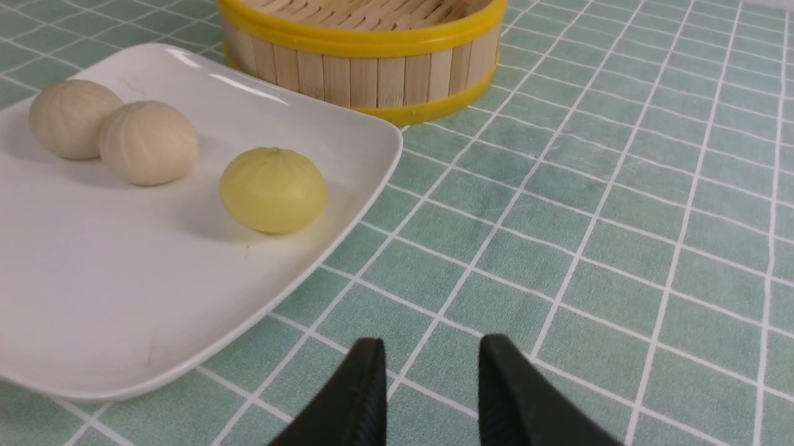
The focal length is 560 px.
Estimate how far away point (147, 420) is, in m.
0.229
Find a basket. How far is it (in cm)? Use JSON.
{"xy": [392, 57], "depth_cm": 37.1}
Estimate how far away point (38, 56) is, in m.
0.454
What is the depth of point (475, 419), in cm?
23.9
